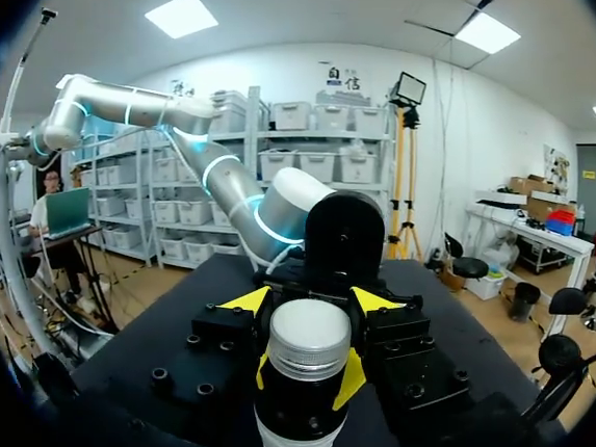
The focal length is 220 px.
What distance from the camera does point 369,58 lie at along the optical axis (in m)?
1.792

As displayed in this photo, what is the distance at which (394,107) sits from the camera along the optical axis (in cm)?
142.2

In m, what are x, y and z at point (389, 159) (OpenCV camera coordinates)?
(0.756, -0.529, 1.652)

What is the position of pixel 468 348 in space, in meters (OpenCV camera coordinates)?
(0.278, 0.217, 0.237)

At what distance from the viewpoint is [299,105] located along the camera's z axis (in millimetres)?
1528

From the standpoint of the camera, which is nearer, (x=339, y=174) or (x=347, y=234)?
(x=347, y=234)

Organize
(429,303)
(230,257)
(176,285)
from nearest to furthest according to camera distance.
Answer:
(429,303) < (176,285) < (230,257)

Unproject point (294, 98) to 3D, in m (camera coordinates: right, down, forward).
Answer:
(-0.050, -1.294, 2.011)

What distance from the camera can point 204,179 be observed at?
431 mm

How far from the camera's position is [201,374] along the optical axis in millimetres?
66

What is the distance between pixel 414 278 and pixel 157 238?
90.48 inches

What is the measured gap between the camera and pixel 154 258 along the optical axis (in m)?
2.163

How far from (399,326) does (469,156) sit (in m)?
2.760

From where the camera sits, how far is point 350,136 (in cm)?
159.1

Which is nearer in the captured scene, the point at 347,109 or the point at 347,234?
the point at 347,234

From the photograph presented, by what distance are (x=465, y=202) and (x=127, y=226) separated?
412.6 centimetres

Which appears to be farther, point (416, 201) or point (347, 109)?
point (416, 201)

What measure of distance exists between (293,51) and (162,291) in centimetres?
272.1

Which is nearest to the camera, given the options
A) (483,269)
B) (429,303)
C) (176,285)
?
(429,303)

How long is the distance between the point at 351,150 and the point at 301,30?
146.3 centimetres

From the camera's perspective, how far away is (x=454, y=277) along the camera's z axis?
5.502 feet

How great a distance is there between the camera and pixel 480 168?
1.885m

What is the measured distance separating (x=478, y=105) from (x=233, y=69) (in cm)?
301.8
